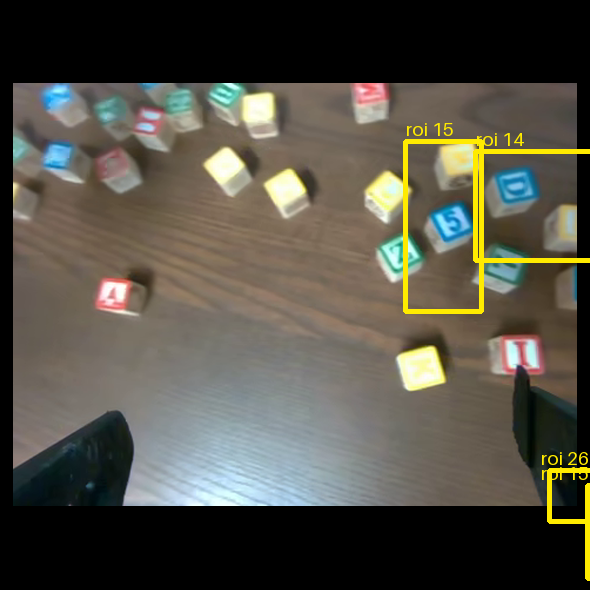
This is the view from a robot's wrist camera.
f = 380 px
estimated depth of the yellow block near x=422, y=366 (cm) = 30.6
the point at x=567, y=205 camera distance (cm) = 31.0
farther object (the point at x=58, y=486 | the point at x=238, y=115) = point at x=238, y=115
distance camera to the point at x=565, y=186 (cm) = 34.3
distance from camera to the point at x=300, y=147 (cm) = 40.0
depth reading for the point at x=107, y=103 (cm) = 41.9
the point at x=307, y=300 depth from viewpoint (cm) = 36.4
